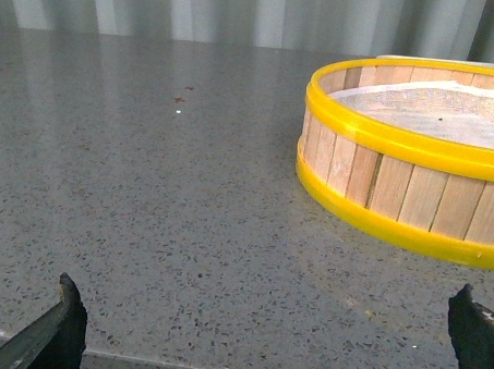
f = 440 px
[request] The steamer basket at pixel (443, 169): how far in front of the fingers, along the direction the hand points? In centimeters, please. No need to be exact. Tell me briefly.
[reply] 13cm.
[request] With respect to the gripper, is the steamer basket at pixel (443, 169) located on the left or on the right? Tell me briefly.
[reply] Confirmed: right.
